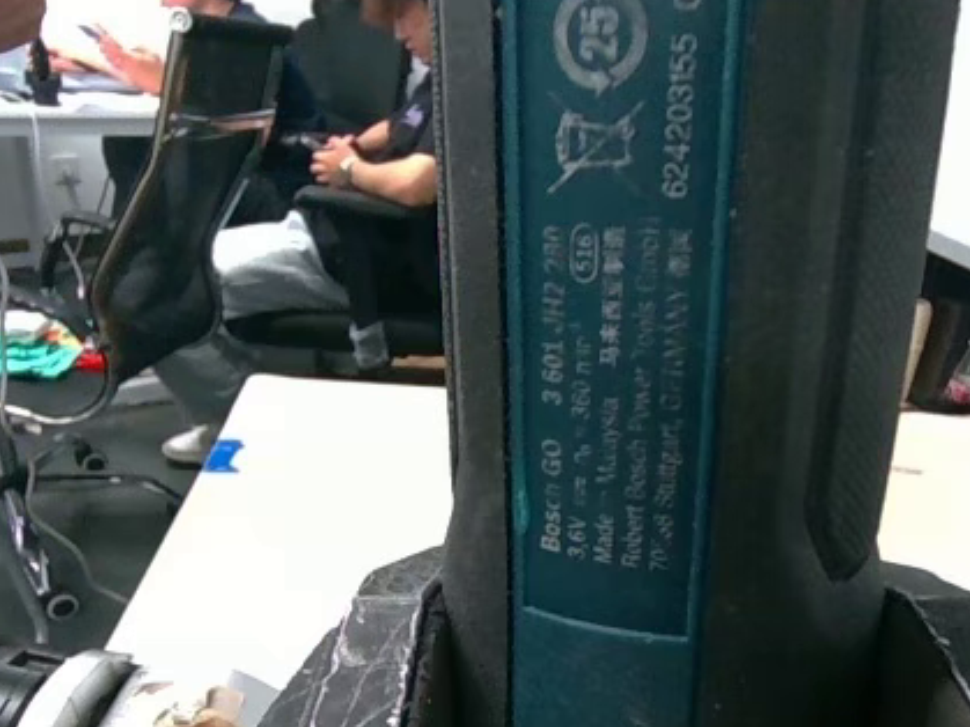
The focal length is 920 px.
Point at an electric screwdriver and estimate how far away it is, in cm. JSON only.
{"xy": [691, 288], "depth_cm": 5.9}
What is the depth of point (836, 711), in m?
0.075
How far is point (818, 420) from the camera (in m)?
0.063
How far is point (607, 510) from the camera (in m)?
0.064
